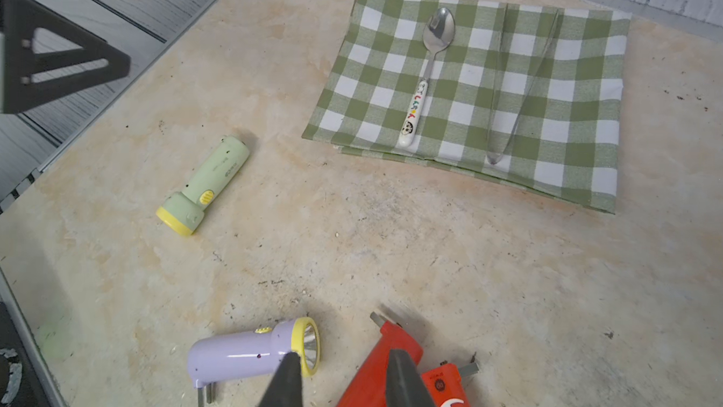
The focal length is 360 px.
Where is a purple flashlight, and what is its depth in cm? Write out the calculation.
Location: (243, 354)
Opposite edges: (190, 376), (319, 339)
Size in pixels = √((319 − 190)² + (376 − 339)²) = 134 px
True size ≈ 12.3 cm
Depth = focal length × true size ÷ size in pixels = 360 × 12.3 ÷ 134 = 33.0 cm
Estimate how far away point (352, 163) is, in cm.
41.5
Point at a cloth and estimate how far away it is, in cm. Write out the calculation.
Location: (498, 81)
Opposite edges: (339, 50), (619, 113)
Size in pixels = √((619 − 339)² + (113 − 50)²) = 287 px
True size ≈ 30.9 cm
Depth = focal length × true size ÷ size in pixels = 360 × 30.9 ÷ 287 = 38.8 cm
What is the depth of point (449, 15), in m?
0.44
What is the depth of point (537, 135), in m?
0.37
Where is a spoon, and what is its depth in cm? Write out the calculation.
Location: (437, 35)
Opposite edges: (398, 139), (448, 10)
Size in pixels = √((448 − 398)² + (139 − 10)²) = 138 px
True size ≈ 16.2 cm
Depth = focal length × true size ÷ size in pixels = 360 × 16.2 ÷ 138 = 42.3 cm
